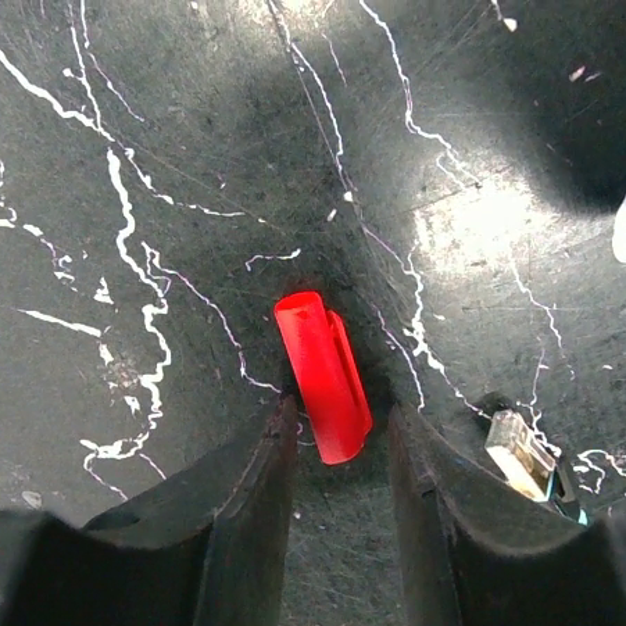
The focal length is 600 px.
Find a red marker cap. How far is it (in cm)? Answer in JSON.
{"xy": [317, 343], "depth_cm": 13.5}
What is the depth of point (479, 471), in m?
0.098
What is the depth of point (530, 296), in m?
0.144
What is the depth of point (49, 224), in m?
0.132
